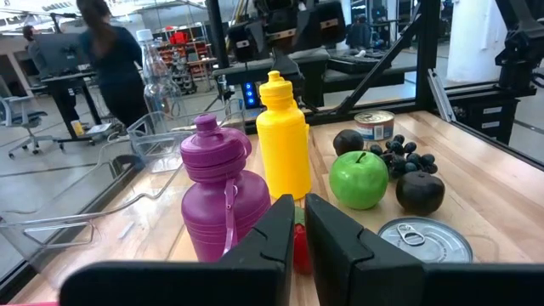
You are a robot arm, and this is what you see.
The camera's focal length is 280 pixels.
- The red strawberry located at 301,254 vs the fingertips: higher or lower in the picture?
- Lower.
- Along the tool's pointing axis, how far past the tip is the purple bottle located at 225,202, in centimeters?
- ~7.6 centimetres.
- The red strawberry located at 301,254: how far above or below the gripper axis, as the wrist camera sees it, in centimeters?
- 14.1 centimetres down.
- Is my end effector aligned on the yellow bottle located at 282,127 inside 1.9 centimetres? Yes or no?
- No.
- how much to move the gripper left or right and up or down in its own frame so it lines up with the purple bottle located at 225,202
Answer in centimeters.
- 4.5 centimetres left, 4.3 centimetres down.
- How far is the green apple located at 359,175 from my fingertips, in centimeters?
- ~27.0 centimetres.
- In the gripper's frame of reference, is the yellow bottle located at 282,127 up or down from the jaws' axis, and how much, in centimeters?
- 3.9 centimetres down.
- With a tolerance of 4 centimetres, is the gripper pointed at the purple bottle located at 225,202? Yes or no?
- No.
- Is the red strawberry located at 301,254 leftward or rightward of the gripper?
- Right.
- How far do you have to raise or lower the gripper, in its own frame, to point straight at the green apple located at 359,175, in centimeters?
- 9.2 centimetres down.
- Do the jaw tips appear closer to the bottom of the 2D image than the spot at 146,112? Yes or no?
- Yes.
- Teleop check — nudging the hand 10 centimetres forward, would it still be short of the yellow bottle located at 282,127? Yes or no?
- Yes.
